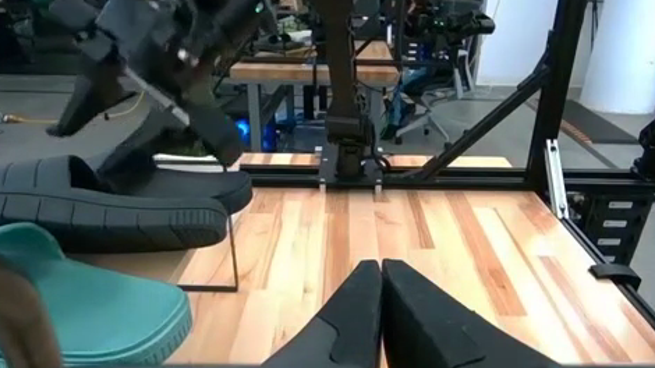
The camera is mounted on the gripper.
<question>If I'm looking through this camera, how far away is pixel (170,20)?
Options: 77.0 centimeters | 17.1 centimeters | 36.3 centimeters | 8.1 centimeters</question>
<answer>36.3 centimeters</answer>
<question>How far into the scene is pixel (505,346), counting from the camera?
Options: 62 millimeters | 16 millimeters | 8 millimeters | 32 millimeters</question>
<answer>62 millimeters</answer>
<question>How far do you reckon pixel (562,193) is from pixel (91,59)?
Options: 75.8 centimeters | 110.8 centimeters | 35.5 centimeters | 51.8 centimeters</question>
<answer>75.8 centimeters</answer>
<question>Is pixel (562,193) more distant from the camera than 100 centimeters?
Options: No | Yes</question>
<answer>No</answer>
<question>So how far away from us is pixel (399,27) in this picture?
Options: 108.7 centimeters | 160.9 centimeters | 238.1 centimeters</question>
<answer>238.1 centimeters</answer>
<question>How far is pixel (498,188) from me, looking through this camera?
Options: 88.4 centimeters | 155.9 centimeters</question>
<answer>88.4 centimeters</answer>
